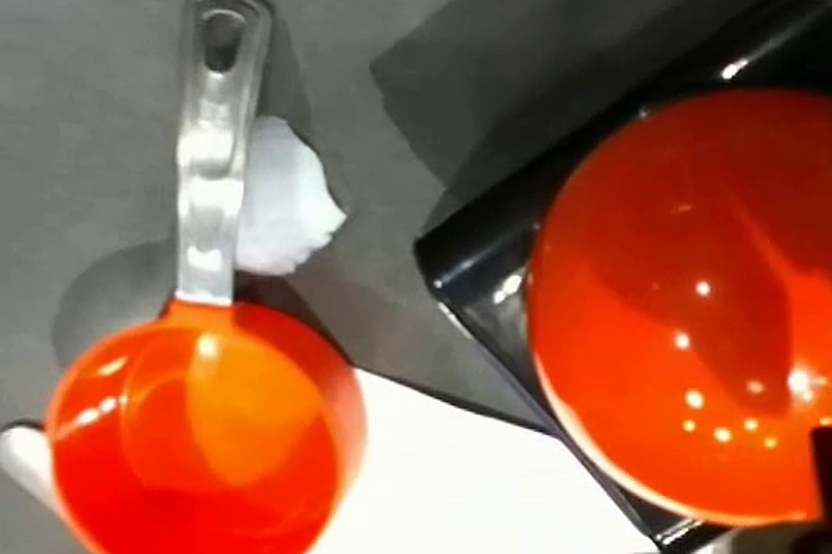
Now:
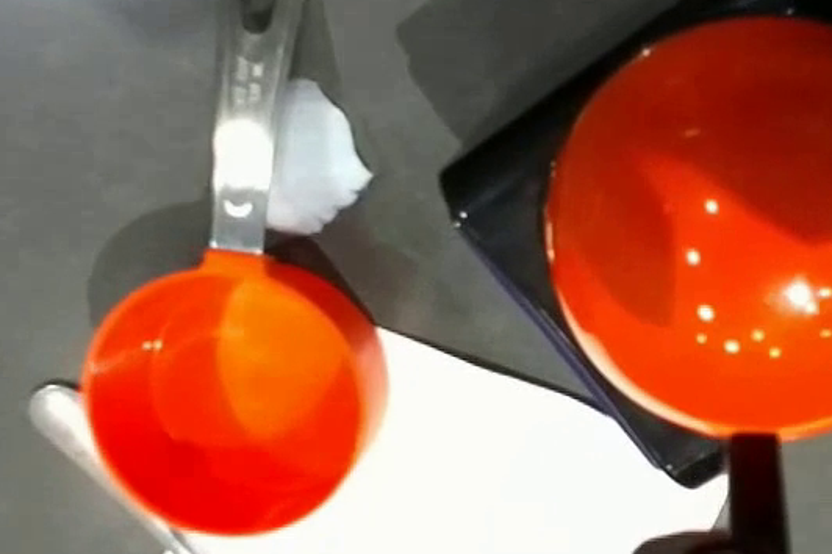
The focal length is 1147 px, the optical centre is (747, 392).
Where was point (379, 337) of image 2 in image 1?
[356, 379]
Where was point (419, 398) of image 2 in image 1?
[399, 443]
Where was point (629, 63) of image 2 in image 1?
[624, 126]
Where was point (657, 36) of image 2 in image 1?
[654, 99]
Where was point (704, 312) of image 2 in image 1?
[693, 398]
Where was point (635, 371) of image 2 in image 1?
[620, 456]
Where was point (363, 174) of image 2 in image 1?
[337, 215]
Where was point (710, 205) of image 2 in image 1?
[702, 287]
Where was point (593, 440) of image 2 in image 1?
[581, 482]
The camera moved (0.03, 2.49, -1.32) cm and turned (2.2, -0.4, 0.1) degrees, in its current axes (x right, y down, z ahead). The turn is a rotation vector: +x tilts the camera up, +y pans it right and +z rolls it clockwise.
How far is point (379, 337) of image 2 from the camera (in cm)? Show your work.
Match in image 1: (356, 379)
Lens distortion: small
Without the rotation = (356, 379) rotated by (-2.2, 0.4, -0.1) degrees = (365, 424)
Disparity in y = 424 - 337 = 87 px
Pixels from centre = 424 - 392 = 32 px
Depth = (focal length · move down - pixels from centre · move ahead) / disparity = (1147 · 2.49 - 32 · (-1.32)) / 87 = (2856.03 - (-42.24)) / 87 = 2898.27 / 87 = 33.3 cm
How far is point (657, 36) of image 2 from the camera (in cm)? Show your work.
Match in image 1: (654, 99)
Lens distortion: small
Without the rotation = (654, 99) rotated by (-2.2, 0.4, -0.1) degrees = (662, 146)
Disparity in y = 146 - 36 = 110 px
Pixels from centre = 146 - 392 = -246 px
Depth = (focal length · move down - pixels from centre · move ahead) / disparity = (1147 · 2.49 - (-246) · (-1.32)) / 110 = (2856.03 - 324.72) / 110 = 2531.31 / 110 = 23.0 cm
